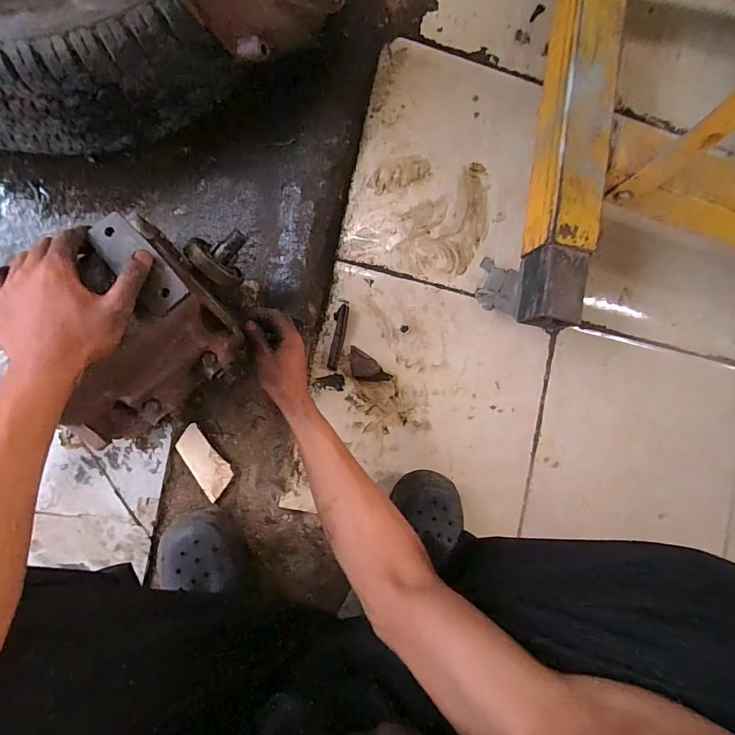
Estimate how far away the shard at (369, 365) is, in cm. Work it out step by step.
Edges: (350, 348), (392, 378)
Real size ≈ 8.2 cm
Size in pixels = √((392 − 350)² + (378 − 348)²) = 52 px
Focal length ≈ 390 px
Distance = focal length × real size / size in pixels = 390 × 8.2 / 52 = 61.5 cm
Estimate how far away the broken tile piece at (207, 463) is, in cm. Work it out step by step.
Edges: (184, 430), (225, 490)
Real size ≈ 10.8 cm
Size in pixels = √((225 − 184)² + (490 − 430)²) = 73 px
Distance = focal length × real size / size in pixels = 390 × 10.8 / 73 = 57.7 cm
